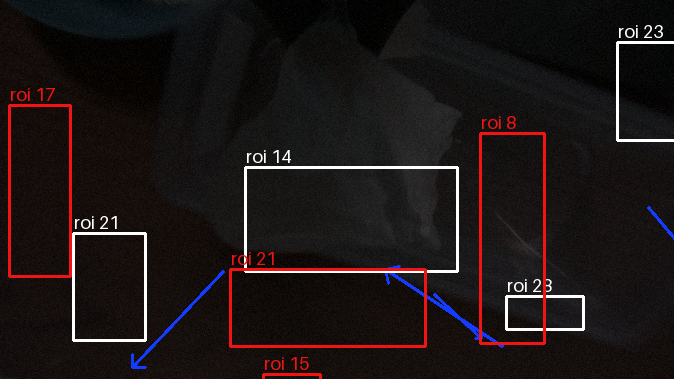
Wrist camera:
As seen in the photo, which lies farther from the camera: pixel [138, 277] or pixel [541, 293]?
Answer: Pixel [138, 277], it's more distant.
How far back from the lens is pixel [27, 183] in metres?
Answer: The depth is 0.297 meters.
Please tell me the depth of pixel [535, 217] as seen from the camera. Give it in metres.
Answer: About 0.298 meters from the camera.
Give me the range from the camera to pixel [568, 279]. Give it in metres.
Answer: The camera is 0.275 meters from pixel [568, 279].
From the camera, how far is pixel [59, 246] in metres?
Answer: 0.313 meters or so.
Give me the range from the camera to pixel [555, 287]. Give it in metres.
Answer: The depth is 0.266 meters.
